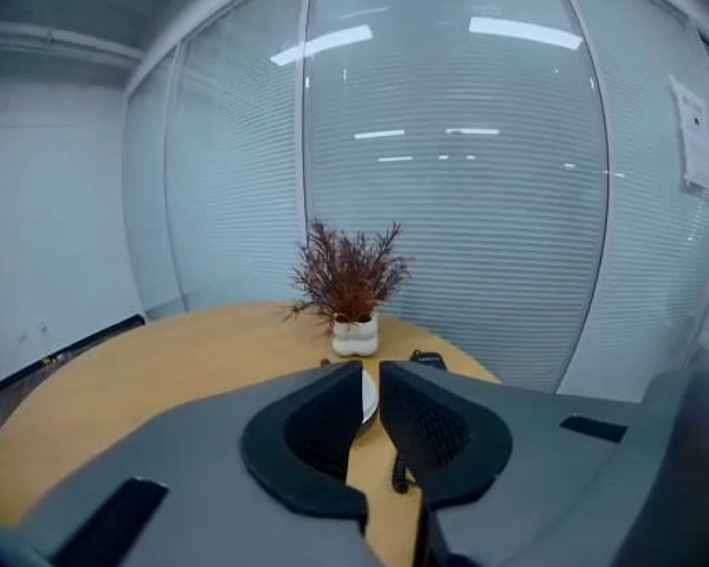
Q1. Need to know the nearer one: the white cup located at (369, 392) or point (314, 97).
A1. the white cup located at (369, 392)

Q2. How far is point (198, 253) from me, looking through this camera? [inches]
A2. 39.4 in

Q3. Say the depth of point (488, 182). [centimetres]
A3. 49.4 cm

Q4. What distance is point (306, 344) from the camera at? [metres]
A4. 0.453 m

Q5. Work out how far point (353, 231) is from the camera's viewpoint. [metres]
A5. 0.683 m

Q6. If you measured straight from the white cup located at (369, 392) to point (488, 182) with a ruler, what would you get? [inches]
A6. 24.3 in

